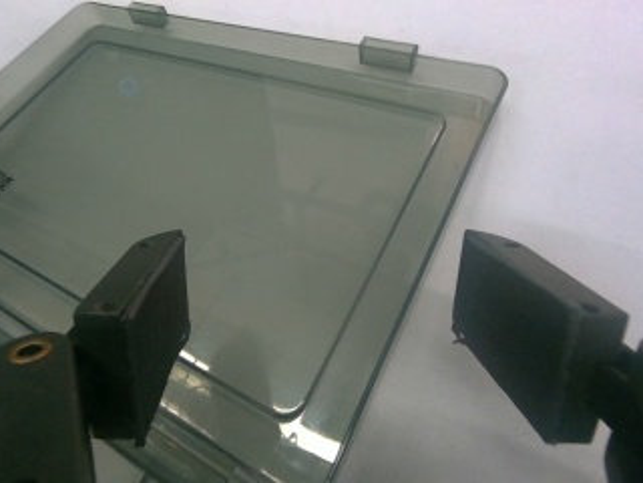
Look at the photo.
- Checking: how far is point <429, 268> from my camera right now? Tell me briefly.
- Point <429, 268> appears at a camera distance of 13.3 centimetres.
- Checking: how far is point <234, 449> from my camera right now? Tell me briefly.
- Point <234, 449> appears at a camera distance of 11.8 centimetres.
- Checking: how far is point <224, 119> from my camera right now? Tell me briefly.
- Point <224, 119> appears at a camera distance of 17.1 centimetres.
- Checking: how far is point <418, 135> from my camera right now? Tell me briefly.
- Point <418, 135> appears at a camera distance of 15.1 centimetres.
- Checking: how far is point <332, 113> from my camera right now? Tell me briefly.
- Point <332, 113> appears at a camera distance of 16.2 centimetres.
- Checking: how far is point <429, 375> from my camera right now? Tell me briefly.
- Point <429, 375> appears at a camera distance of 12.1 centimetres.
